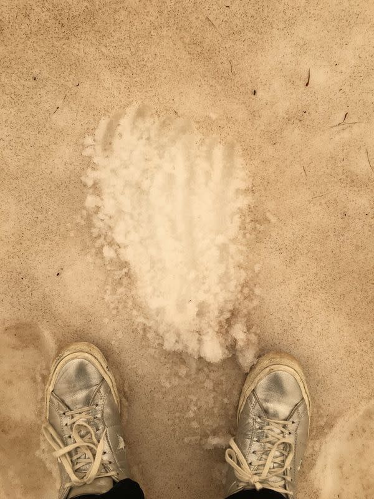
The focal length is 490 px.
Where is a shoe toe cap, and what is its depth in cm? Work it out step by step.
Pixel: (278, 394)
Edges: (277, 419), (280, 370)
Size in the image = √((280 - 277)² + (419 - 370)²) = 49 px
Real size ≈ 7.0 cm
Depth = focal length · real size / size in the image = 490 · 7.0 / 49 = 70.0 cm
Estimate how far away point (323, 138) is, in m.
0.706
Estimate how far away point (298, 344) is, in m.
0.715
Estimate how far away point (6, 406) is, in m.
0.716
